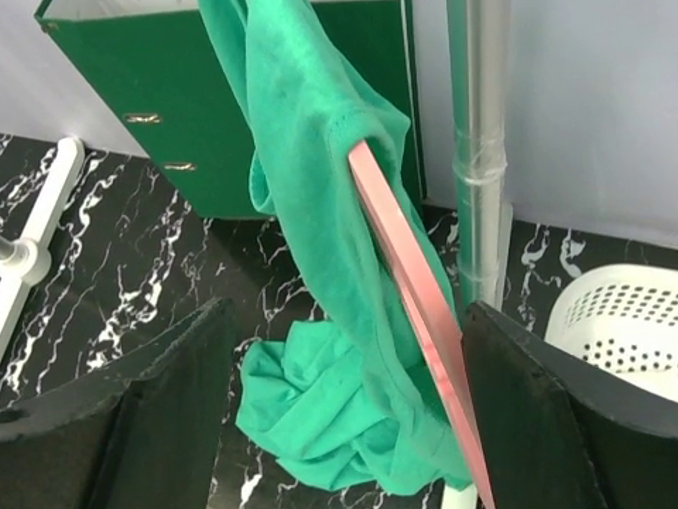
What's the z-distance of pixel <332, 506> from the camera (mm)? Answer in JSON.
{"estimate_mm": 529}
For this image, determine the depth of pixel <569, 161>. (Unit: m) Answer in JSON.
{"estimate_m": 0.510}
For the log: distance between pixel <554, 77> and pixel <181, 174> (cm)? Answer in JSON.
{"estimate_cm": 38.9}
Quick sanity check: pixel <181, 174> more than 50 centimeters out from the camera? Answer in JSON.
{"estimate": true}
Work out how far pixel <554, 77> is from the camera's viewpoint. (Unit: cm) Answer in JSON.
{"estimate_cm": 42.2}
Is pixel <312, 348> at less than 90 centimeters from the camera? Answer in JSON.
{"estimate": true}
